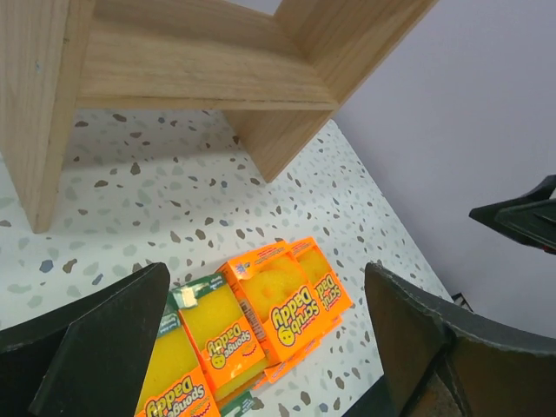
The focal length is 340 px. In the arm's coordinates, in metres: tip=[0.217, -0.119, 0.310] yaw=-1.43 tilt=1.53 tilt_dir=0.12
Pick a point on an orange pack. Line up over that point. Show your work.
Orange pack: at (274, 293)
Going straight down, the gripper lands at: (115, 390)
Gap right in the image ≈ 0.142 m
Gap up in the image ≈ 0.113 m
Image right, in the arm's axes = (cos(yaw), sin(yaw)) = (cos(-1.43), sin(-1.43)) = (0.140, -0.990)
Image up, in the arm's axes = (-sin(yaw), cos(yaw)) = (0.990, 0.140)
Move = gap right × image right + gap up × image up = 0.142 × (0.140, -0.990) + 0.113 × (0.990, 0.140) = (0.132, -0.125) m
Goal = tip + move = (0.217, -0.119) + (0.132, -0.125) = (0.349, -0.244) m
Length of the move = √(0.132² + (-0.125)²) = 0.182 m
Lined up before the move (within 0.02 m)? 0.182 ≥ 0.02, so no
